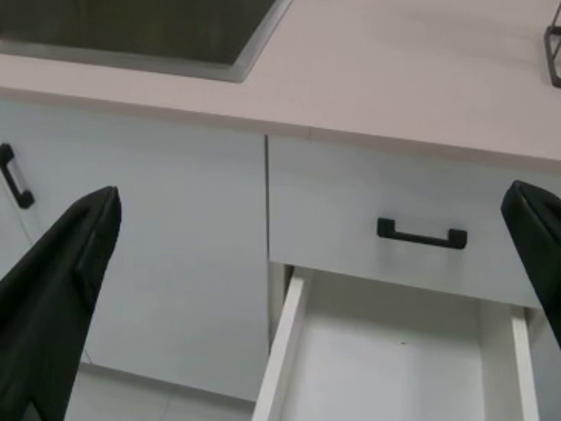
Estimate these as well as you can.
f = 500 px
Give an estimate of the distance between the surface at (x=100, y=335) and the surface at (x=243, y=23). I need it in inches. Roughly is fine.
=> Around 25 in.
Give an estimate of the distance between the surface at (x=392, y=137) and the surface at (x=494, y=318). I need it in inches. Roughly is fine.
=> Around 16 in.
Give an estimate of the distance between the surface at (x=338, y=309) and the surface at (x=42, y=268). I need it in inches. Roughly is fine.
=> Around 30 in.
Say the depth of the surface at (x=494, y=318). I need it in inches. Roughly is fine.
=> About 29 in.
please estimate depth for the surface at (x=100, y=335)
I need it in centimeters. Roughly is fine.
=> 91 cm.
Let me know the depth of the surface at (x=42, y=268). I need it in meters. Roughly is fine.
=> That's 0.10 m.
